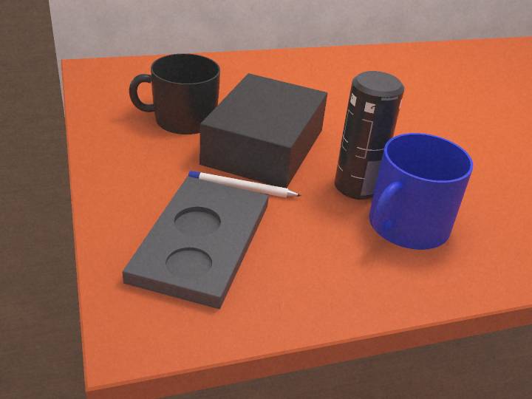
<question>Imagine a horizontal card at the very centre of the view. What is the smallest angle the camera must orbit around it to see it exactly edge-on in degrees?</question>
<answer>~37°</answer>
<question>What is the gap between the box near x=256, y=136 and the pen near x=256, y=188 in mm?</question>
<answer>~7 mm</answer>
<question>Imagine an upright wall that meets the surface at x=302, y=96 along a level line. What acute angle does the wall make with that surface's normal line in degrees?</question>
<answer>~0°</answer>
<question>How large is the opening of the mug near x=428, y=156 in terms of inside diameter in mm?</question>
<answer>~82 mm</answer>
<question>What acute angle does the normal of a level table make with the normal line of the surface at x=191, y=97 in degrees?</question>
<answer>~89°</answer>
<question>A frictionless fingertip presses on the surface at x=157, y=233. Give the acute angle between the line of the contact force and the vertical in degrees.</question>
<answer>~0°</answer>
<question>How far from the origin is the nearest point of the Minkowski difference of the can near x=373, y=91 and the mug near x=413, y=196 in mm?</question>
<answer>~6 mm</answer>
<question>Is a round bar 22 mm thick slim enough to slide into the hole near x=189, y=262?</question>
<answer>yes</answer>
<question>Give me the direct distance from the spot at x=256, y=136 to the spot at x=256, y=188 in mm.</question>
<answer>~56 mm</answer>
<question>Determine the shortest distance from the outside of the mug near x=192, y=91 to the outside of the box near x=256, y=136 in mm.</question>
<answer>~19 mm</answer>
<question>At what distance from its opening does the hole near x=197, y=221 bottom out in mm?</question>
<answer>~7 mm</answer>
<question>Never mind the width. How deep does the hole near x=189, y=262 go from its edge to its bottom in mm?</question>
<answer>~4 mm</answer>
